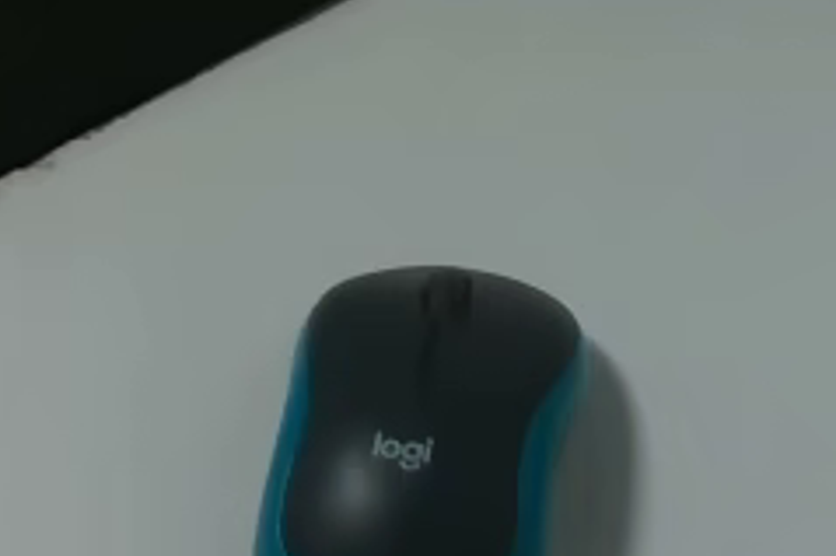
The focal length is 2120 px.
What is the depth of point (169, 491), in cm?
43.2
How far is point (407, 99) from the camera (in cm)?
50.2
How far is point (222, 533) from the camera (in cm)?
42.5
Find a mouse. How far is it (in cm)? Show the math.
Pixel: (435, 372)
Edges: (278, 446), (548, 504)
Span in the image = sqrt((548 - 278)^2 + (504 - 446)^2) = 276 px
Physical span: about 5.1 cm
Distance from the camera = focal length * physical span / span in the image = 2120 * 5.1 / 276 = 39.2 cm
